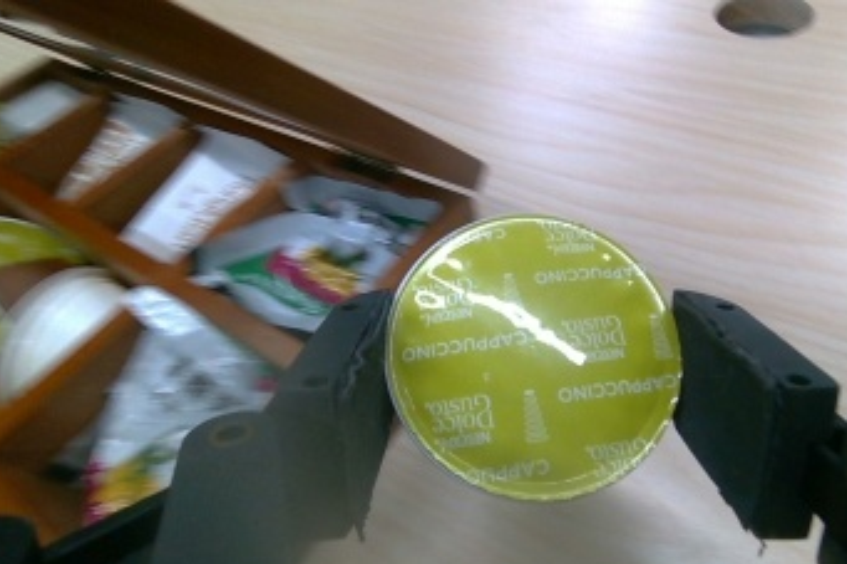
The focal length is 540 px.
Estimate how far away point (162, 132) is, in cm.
21.5
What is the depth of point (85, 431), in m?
0.148
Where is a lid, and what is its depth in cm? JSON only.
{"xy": [309, 103], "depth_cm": 11.2}
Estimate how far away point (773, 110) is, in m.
0.239
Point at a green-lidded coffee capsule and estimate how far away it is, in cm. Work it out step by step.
Pixel: (535, 354)
Endpoints: (388, 357), (679, 357)
Span in pixels = 679 - 388 = 291 px
Real span ~ 4.5 cm
Distance = focal length * real span / span in pixels = 540 * 4.5 / 291 = 8.4 cm
